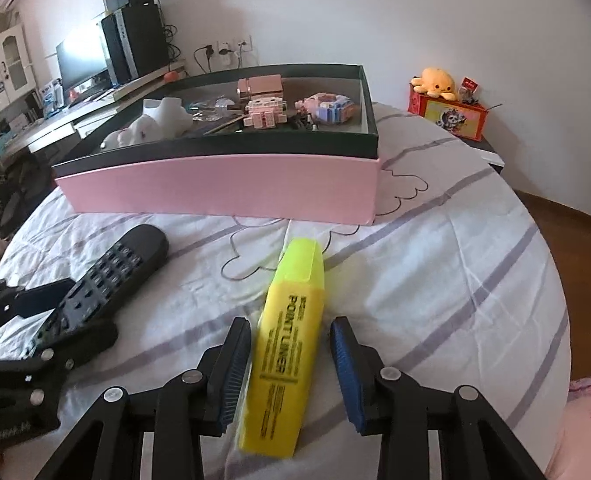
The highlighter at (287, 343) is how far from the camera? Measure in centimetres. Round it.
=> Around 10 centimetres.
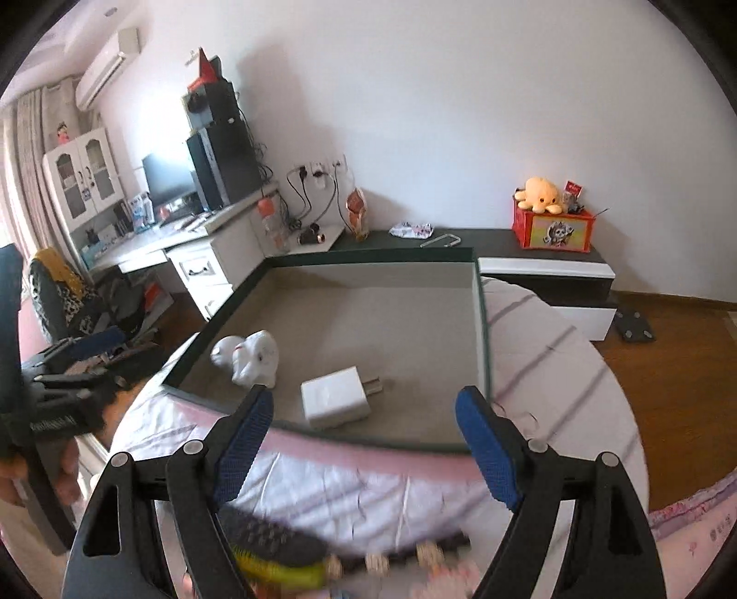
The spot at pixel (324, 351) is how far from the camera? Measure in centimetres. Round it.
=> Around 29 centimetres.
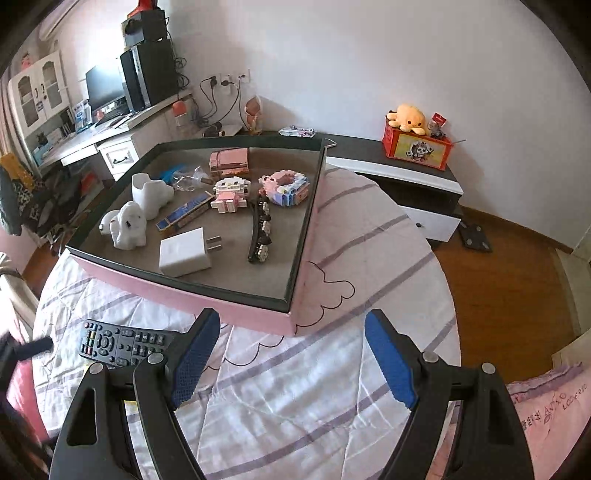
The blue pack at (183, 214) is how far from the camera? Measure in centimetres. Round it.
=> Around 24 centimetres.
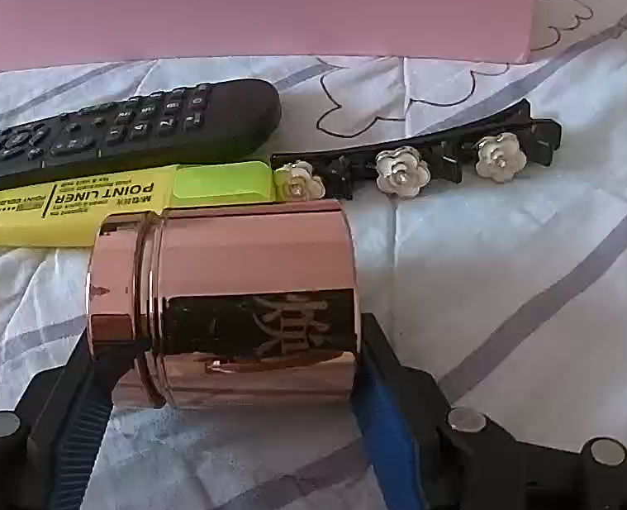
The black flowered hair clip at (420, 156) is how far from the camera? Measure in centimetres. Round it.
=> Around 14 centimetres.
